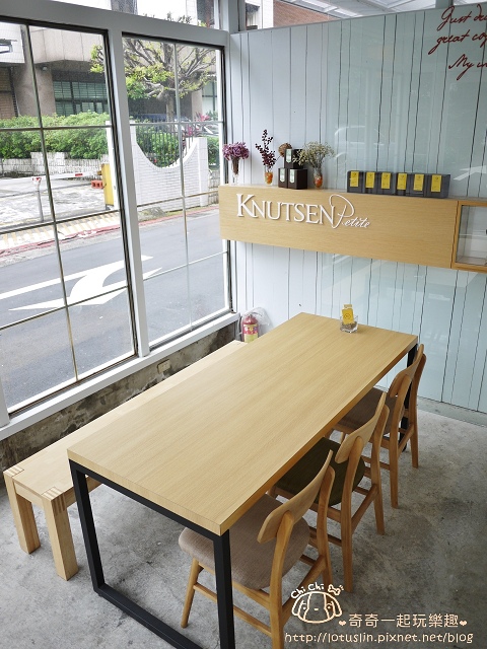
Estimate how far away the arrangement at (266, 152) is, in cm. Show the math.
Edge pixels: (263, 130), (270, 171)
True size ~ 28.4 cm
Size in pixels = sqrt((270 - 263)**2 + (171 - 130)**2) = 42 px
Focal length ~ 530 px
Distance from the camera = focal length * true size / size in pixels = 530 * 28.4 / 42 = 358.4 cm
